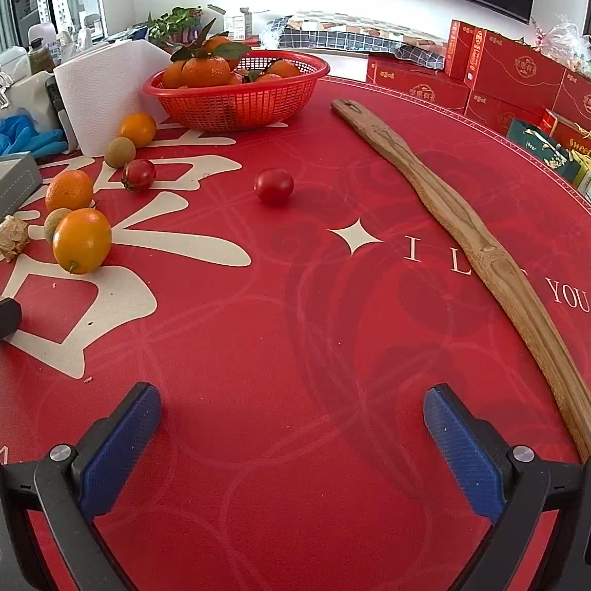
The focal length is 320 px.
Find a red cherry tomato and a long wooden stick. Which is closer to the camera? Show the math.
Red cherry tomato: pixel (272, 183), depth ≈ 16.8 cm
Long wooden stick: pixel (492, 262), depth ≈ 14.5 cm
Depths: 14.5 < 16.8
Answer: long wooden stick
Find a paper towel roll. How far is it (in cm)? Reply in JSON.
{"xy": [98, 84], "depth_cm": 18.4}
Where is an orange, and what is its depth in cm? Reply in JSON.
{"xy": [81, 243], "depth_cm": 13.1}
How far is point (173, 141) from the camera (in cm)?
23.8
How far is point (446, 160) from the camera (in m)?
0.23
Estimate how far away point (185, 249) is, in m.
0.16
